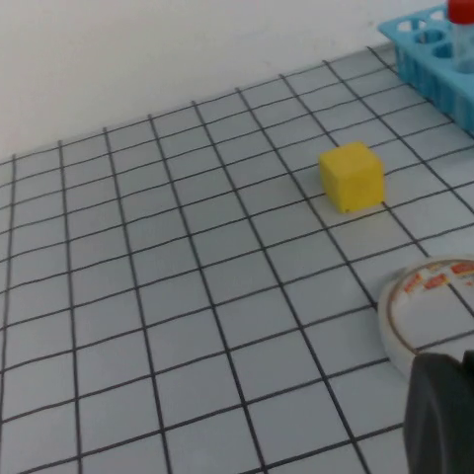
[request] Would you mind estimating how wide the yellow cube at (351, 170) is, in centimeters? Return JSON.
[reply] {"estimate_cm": 5.1}
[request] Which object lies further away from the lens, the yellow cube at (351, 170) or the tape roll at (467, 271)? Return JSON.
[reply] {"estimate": "yellow cube"}
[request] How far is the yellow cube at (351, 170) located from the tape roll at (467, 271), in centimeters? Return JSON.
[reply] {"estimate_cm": 11.8}
